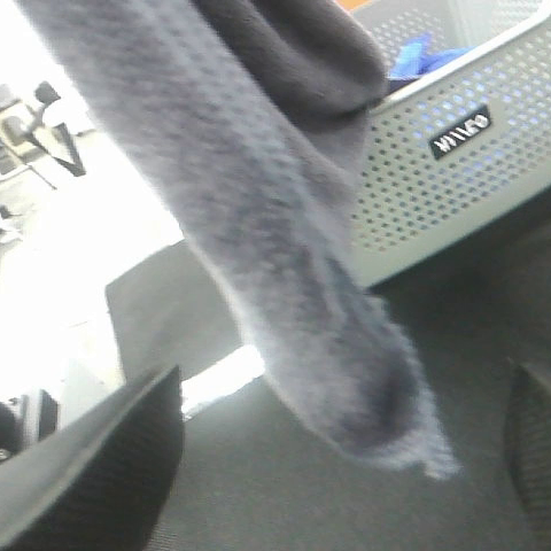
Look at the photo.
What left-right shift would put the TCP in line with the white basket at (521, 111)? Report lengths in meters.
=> 0.155 m right
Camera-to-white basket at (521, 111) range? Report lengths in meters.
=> approx. 0.478 m
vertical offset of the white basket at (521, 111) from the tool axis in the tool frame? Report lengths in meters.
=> 0.013 m up
